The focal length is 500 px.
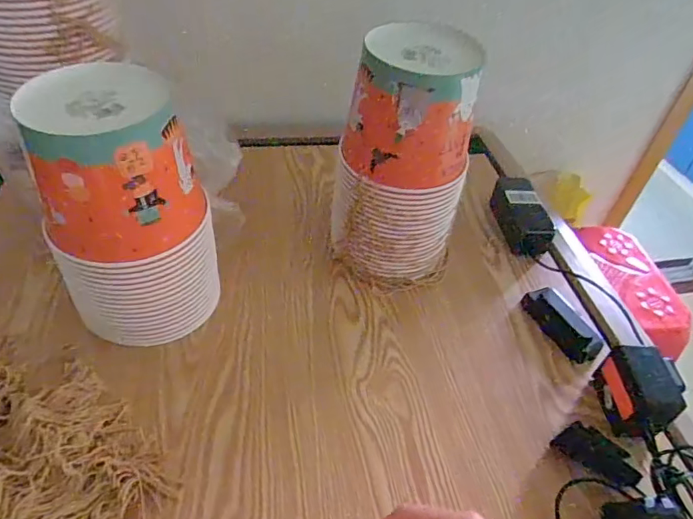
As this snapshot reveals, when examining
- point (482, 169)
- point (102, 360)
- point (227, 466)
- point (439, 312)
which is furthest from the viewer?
point (482, 169)

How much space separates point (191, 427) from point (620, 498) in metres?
0.426

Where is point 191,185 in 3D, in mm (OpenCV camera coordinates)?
(-155, -74, 498)

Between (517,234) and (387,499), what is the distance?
435 mm

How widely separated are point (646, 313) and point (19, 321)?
3.313ft

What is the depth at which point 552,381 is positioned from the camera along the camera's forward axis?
58.5cm

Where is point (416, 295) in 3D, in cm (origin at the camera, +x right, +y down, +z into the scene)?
(9.2, 4.8, 65.9)

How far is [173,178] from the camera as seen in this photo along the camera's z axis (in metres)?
0.464

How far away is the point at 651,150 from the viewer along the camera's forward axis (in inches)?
52.80

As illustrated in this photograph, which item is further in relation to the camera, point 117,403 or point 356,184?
point 356,184

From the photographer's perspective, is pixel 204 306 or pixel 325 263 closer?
pixel 204 306

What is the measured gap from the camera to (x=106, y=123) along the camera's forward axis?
16.35 inches

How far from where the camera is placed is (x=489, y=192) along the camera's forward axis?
2.736 ft

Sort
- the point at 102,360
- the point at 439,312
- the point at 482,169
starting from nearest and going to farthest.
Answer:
the point at 102,360 → the point at 439,312 → the point at 482,169

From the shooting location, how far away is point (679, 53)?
3.874 ft

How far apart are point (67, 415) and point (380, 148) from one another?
0.411 m

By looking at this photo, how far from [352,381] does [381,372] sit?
0.122ft

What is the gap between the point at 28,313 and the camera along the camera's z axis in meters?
0.584

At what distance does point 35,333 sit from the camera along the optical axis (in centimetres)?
56.7

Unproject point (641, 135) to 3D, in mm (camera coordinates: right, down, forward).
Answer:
(781, -328, 1319)

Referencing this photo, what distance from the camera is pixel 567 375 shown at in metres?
0.591

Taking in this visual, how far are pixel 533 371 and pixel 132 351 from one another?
1.530 ft

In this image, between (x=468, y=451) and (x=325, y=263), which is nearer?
(x=468, y=451)
